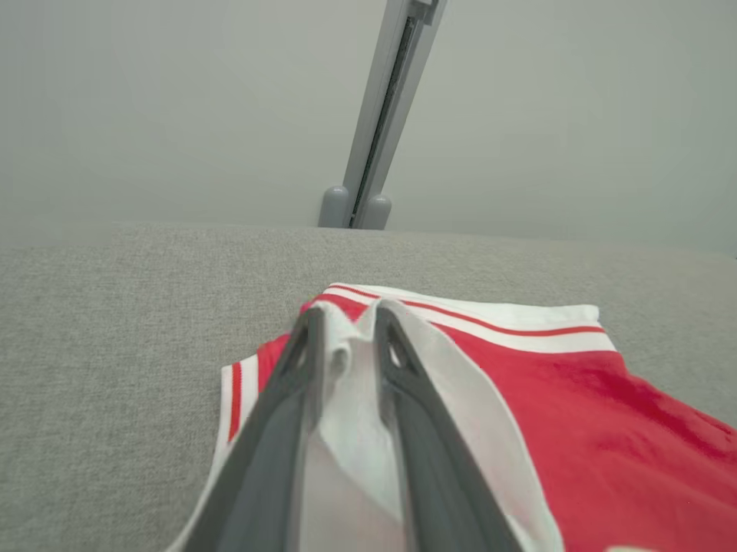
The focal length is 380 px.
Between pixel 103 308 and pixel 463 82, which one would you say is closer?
pixel 103 308

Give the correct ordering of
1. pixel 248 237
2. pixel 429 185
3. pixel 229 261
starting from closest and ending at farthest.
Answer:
pixel 229 261, pixel 248 237, pixel 429 185

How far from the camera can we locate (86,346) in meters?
0.155

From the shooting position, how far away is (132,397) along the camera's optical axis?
143mm

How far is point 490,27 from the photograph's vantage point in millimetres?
463

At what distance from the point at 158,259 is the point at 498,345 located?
0.638 ft

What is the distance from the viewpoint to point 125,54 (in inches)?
15.65

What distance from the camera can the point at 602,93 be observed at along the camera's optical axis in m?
0.560

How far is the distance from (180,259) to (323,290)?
0.279 ft

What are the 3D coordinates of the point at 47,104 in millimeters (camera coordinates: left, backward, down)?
(362, -407, -195)

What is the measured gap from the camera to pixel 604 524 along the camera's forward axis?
13.9 cm

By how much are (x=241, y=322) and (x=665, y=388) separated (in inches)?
9.85

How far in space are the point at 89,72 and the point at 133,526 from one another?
478 mm

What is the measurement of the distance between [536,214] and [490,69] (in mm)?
292

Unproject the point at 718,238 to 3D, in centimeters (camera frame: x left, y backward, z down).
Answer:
(-83.0, -88.8, -8.9)

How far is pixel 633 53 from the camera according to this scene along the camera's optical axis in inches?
20.71

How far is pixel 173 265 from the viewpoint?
210 mm

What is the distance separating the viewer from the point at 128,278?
0.634 feet

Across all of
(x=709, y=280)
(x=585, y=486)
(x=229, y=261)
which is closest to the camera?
(x=585, y=486)

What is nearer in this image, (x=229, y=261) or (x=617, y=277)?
(x=229, y=261)

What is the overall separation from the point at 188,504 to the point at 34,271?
0.151 meters

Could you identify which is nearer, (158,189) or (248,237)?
(248,237)

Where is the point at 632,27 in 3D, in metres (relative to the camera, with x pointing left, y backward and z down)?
(-0.348, -0.500, -0.329)
